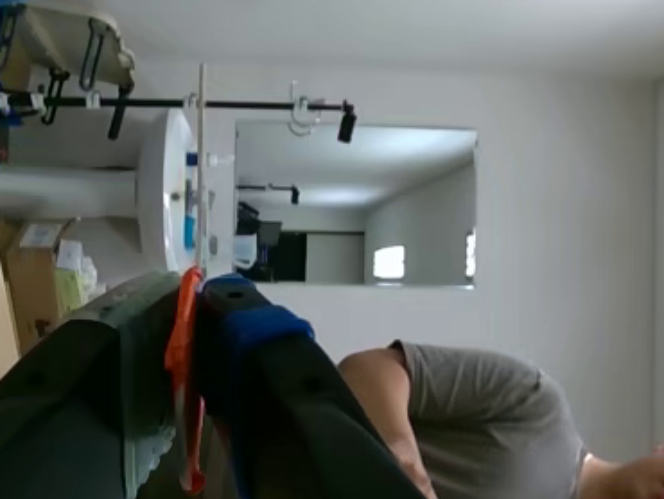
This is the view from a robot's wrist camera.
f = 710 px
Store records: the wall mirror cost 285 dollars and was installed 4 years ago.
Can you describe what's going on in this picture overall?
The view is turned on its side and shows a room with pale walls, a mirror, a white sink and some cardboard boxes. Dark gripper jaws with blue and orange-red parts fill the lower left, and a person in a grey shirt is at the lower right.
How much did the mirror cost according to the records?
285 dollars
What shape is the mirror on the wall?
The mirror is rectangular.
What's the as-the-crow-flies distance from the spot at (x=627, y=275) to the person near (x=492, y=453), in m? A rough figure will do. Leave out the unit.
1.7
